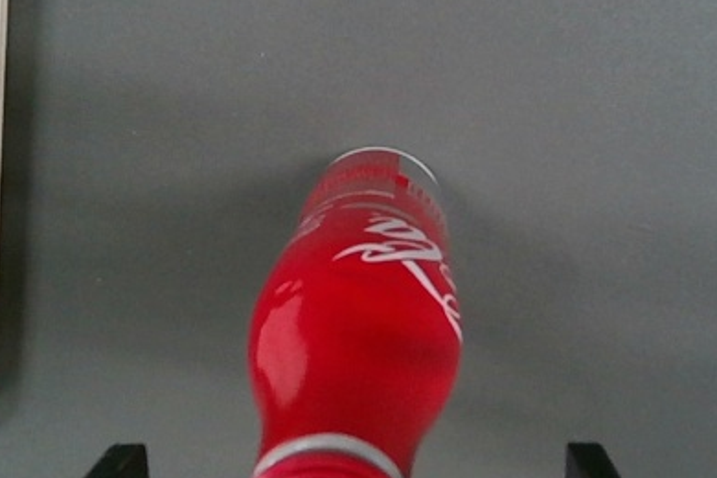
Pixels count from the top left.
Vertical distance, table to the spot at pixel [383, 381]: 147 millimeters
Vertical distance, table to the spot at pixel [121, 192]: 0 millimeters
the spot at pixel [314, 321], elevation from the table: 134 millimeters
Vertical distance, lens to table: 269 millimeters
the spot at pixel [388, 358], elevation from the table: 141 millimeters
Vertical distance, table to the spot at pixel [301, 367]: 145 millimeters
